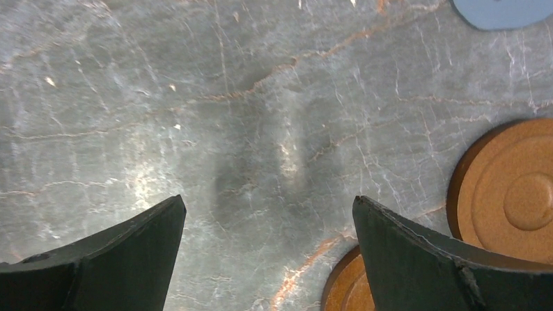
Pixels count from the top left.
Query: The orange-brown coaster at pixel (507, 198) remains still. In the picture, must the grey-blue coaster at pixel (490, 14) travel down or up to get to it?
Result: Down.
Query: To line up with the grey-blue coaster at pixel (490, 14), does the gripper go right or left?
Result: Right.
Query: Quick one: left or right to back the gripper off from the orange-brown coaster at pixel (507, 198)?
Result: Left.
